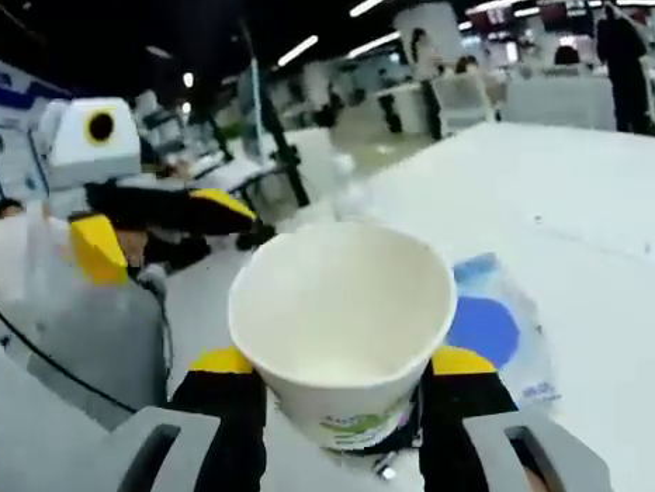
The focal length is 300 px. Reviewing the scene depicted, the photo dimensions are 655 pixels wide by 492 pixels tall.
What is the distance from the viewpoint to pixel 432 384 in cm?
8.0

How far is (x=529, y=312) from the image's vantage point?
253 millimetres

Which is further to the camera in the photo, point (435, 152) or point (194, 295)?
point (435, 152)

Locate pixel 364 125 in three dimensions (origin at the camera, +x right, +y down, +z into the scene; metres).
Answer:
(0.568, -1.825, 4.251)

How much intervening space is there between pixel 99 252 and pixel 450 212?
523mm

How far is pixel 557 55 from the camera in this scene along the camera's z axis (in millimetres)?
1330

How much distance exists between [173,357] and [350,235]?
420 mm

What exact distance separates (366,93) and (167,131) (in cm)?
309.4

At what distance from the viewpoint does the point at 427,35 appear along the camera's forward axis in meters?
2.832

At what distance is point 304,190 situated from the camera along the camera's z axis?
2.770ft

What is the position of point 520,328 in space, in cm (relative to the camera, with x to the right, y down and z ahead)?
(19.2, 8.8, 24.6)

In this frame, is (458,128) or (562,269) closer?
(562,269)

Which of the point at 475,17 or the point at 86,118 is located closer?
the point at 86,118

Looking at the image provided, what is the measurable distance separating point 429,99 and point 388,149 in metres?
0.906

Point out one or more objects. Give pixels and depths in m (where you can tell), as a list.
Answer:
- flat packet [498, 333]: 0.254 m
- tabletop [602, 238]
- paper cup [340, 322]: 0.109 m

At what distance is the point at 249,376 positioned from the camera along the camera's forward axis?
3.38 inches

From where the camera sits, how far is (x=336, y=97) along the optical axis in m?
4.335

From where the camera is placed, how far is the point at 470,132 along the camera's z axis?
896mm
